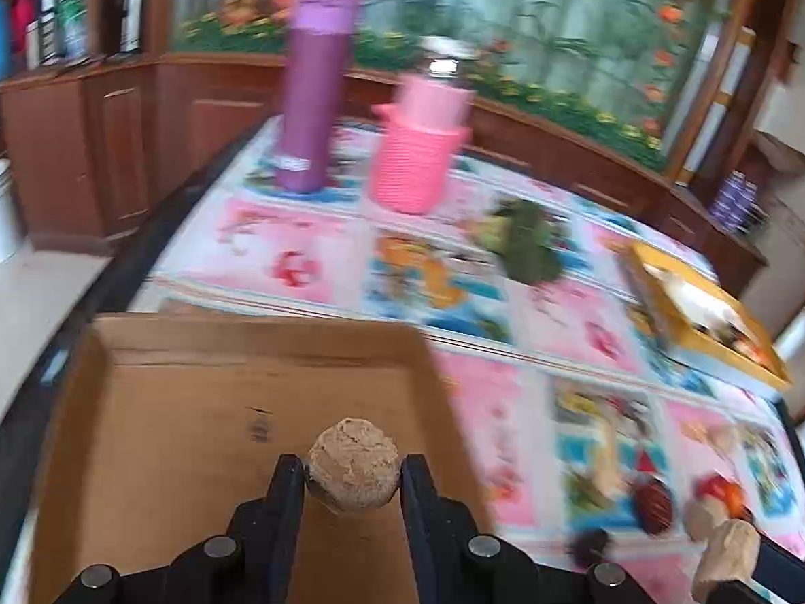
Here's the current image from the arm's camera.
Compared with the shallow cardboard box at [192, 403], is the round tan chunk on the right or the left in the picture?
right

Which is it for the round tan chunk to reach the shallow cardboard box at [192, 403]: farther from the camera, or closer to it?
farther

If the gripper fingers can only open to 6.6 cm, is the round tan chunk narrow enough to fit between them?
yes

